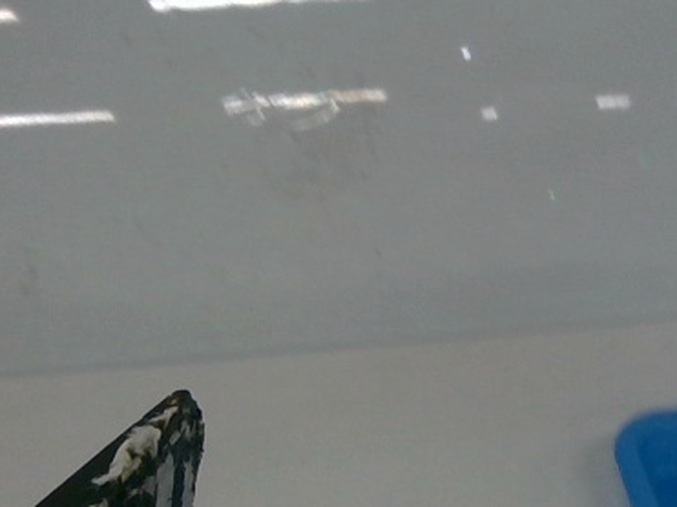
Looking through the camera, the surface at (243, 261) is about 0.58 meters away.
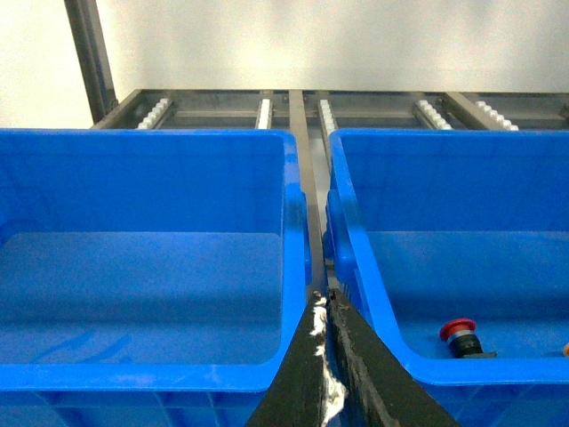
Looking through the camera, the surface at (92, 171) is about 0.46 meters away.
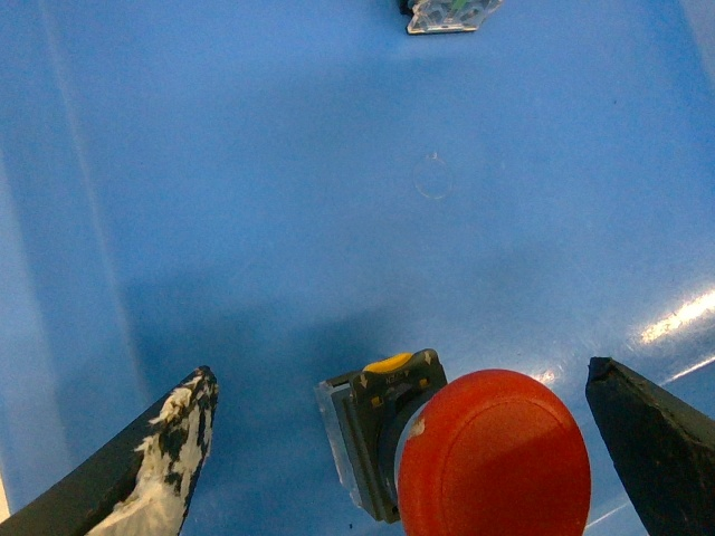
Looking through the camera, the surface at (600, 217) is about 0.19 meters away.
